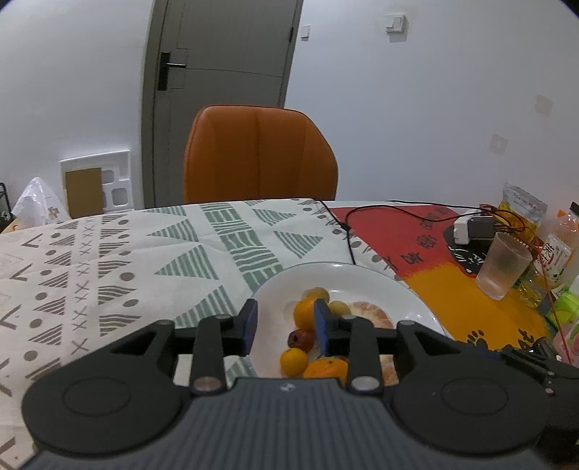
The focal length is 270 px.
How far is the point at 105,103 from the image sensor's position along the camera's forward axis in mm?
1108

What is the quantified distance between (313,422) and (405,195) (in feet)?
3.378

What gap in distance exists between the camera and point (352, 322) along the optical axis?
0.099 meters

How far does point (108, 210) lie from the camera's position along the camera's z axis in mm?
1401

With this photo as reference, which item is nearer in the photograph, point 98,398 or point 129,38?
point 98,398

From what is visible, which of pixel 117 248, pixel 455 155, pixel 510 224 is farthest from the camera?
pixel 455 155

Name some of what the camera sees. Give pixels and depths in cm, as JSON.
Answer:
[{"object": "larger orange", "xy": [328, 366], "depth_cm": 19.6}]

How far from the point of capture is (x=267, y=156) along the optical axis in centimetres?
77.2

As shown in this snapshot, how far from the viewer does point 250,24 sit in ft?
3.997

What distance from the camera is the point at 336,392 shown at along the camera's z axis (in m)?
0.056

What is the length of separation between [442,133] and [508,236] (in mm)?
520

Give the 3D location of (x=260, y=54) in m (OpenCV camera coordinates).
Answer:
(-0.162, -1.156, 1.366)

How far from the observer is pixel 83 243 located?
1.044 ft

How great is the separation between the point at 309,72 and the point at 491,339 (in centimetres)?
153.5

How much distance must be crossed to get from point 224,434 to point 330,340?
6.2 cm

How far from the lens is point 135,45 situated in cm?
100.3

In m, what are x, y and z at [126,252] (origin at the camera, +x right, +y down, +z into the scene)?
(-0.219, 0.015, 0.321)

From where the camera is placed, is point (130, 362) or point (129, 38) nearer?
point (130, 362)
